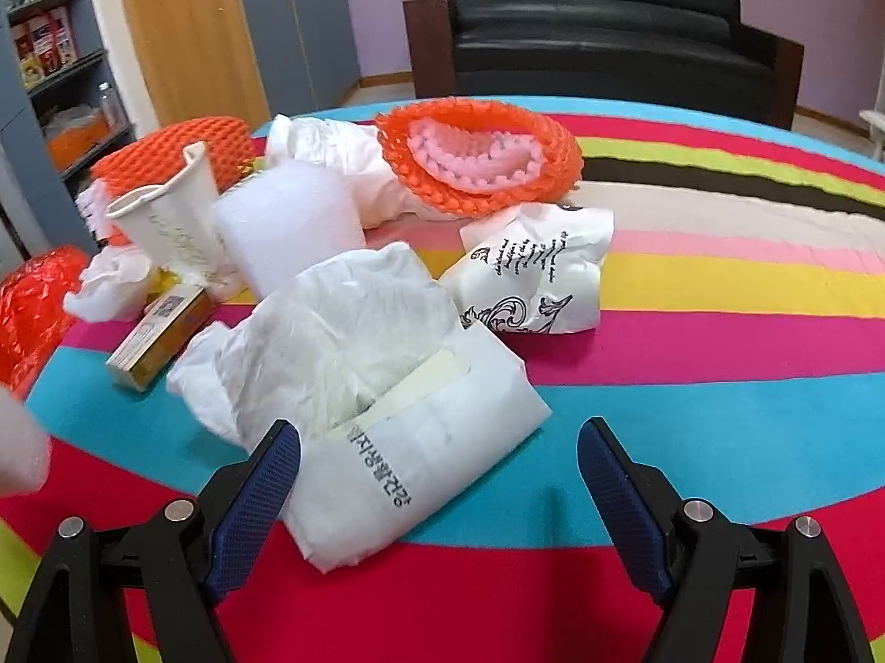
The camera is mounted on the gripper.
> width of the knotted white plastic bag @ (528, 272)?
5 cm
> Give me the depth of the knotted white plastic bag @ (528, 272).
15 cm
